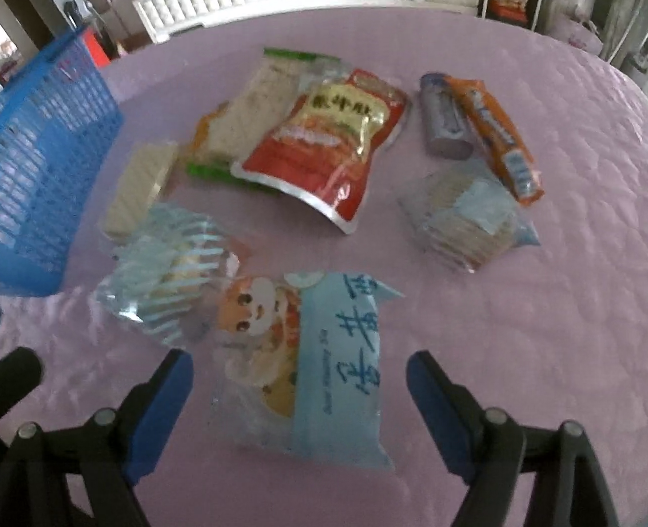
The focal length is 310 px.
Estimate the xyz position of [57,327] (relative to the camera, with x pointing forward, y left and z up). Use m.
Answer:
(0.164, 0.201, -0.049)

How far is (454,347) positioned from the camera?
141 millimetres

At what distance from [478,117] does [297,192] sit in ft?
0.437

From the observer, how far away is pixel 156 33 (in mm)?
1111

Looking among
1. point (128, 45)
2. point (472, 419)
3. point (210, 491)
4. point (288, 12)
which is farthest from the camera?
point (128, 45)

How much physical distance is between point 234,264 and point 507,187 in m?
0.174

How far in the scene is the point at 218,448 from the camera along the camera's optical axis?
0.424ft

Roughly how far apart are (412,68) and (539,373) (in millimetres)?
257

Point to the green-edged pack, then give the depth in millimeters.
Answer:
(248, 105), 192 millimeters

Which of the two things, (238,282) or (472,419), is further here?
(238,282)

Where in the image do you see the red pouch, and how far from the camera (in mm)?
[328,140], 164 mm

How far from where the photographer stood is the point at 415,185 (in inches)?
7.05

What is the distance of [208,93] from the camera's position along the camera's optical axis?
0.244m

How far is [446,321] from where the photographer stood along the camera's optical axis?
0.480 ft

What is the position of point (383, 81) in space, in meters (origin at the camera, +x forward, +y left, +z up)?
(0.202, -0.048, 0.138)

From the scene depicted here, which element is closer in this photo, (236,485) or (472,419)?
(472,419)

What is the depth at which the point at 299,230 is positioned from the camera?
17.5cm

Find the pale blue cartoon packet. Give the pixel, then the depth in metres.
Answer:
(303,375), 0.108 metres

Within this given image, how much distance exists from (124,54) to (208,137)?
1931mm

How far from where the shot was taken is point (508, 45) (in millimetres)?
245
